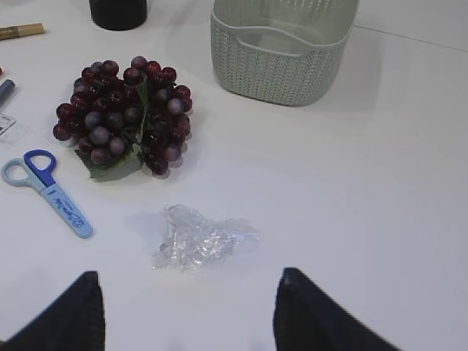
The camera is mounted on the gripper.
Input: Given the gripper's current pointing direction, how far ahead of the fingertips is the crumpled plastic sheet located at [199, 236]? Measure in cm.
Output: 23.6
Input: What direction, left or right, puts the gripper in line with the crumpled plastic sheet located at [199, 236]?
Output: right
